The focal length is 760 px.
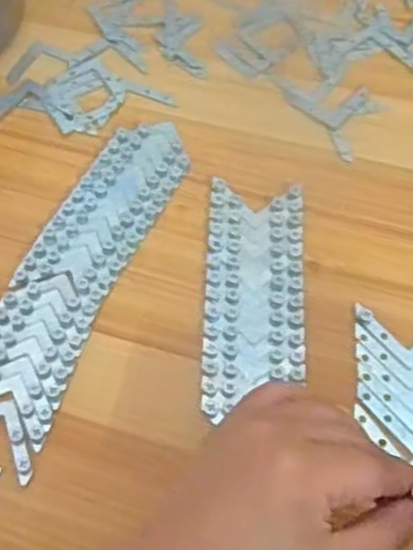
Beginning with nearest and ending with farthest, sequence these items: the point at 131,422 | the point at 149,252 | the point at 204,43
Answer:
1. the point at 131,422
2. the point at 149,252
3. the point at 204,43

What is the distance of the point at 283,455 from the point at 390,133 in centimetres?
26.1

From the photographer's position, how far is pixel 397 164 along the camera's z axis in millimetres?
474

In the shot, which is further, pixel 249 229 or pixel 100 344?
pixel 249 229

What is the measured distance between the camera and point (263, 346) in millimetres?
405

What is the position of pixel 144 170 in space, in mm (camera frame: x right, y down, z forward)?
(-38, -63, 456)

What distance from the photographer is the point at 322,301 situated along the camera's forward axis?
42.1 cm

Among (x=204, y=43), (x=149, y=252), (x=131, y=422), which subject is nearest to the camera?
(x=131, y=422)

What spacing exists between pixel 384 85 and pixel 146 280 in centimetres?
21.0

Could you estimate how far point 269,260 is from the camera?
0.431 metres

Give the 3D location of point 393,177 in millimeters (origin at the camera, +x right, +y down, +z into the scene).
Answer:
(111, -59, 470)

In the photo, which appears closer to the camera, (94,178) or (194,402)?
(194,402)

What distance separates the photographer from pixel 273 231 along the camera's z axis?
1.447 feet

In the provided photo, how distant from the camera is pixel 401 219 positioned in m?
0.456

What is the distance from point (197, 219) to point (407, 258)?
119mm

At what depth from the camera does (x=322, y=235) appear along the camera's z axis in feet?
1.457

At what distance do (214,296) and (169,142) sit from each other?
0.109m

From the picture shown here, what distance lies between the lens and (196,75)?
49.5 centimetres

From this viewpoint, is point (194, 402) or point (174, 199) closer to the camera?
point (194, 402)

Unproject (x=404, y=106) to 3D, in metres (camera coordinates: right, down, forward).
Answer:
(0.123, -0.107, 0.494)

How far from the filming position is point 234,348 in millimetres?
403

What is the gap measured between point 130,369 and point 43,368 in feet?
0.149

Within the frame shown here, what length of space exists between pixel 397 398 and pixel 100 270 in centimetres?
16.8
